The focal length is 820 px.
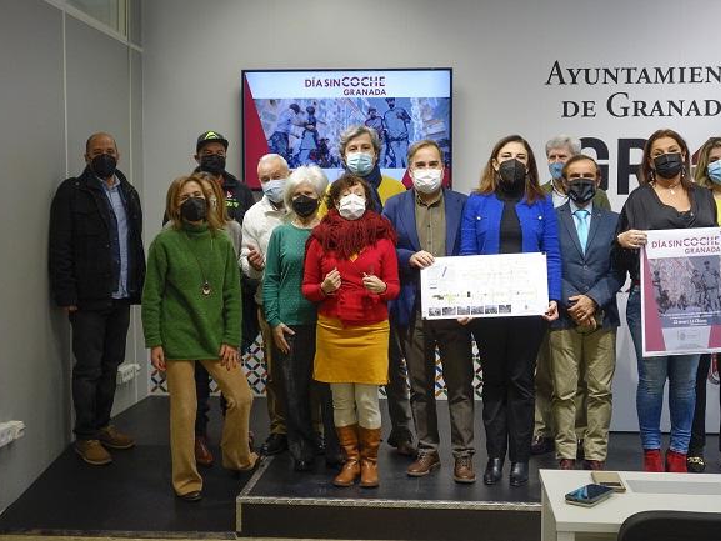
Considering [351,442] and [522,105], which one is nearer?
[351,442]

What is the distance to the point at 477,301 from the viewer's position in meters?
3.54

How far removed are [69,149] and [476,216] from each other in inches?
97.1

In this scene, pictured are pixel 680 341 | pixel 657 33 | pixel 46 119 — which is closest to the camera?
pixel 680 341

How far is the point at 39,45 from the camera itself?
4.36 m

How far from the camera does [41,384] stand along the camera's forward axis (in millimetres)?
4356

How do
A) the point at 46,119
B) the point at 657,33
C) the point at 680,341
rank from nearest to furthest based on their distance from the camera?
the point at 680,341 < the point at 46,119 < the point at 657,33

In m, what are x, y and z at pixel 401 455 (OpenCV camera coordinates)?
(0.21, 0.94, 4.17)

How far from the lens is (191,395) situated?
3.75 m

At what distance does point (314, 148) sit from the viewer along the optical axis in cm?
580

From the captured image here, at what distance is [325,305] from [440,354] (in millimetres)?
589

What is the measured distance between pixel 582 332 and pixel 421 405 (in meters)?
0.84

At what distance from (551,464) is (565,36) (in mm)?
3071

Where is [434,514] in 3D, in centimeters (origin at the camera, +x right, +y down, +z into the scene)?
(32, 105, 353)

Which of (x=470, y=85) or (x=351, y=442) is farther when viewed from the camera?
(x=470, y=85)

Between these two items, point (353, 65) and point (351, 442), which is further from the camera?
point (353, 65)

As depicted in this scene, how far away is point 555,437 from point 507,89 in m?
2.71

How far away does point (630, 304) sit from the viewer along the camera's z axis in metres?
3.86

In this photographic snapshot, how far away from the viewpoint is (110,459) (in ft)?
14.6

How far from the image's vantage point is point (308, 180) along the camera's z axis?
3.77 metres

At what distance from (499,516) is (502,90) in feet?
10.7

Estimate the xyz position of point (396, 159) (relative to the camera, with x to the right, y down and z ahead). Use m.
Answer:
(0.26, -0.79, 5.77)

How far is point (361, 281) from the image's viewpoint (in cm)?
355
